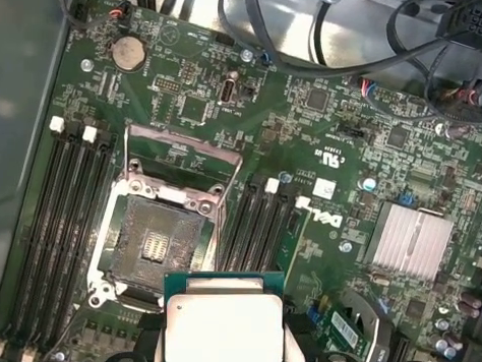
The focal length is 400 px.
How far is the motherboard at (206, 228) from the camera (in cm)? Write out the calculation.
True size ≈ 30.6 cm
Edge pixels: (29, 183), (474, 296)
Size in the image = √((474 - 29)² + (296 - 183)²) = 459 px
Distance = focal length · true size / size in the image = 400 · 30.6 / 459 = 26.7 cm
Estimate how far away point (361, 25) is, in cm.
27.1
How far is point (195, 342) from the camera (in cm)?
14.2
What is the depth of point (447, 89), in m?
0.26
